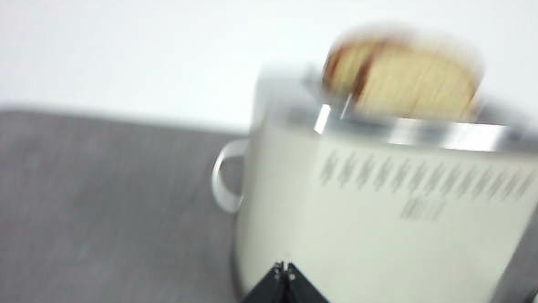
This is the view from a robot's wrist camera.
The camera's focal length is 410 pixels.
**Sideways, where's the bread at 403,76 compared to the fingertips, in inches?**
My estimate is 3.6 in right.

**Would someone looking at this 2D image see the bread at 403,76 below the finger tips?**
No.

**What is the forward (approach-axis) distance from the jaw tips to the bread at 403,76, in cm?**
21.3 cm forward.

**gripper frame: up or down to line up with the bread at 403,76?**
It's up.

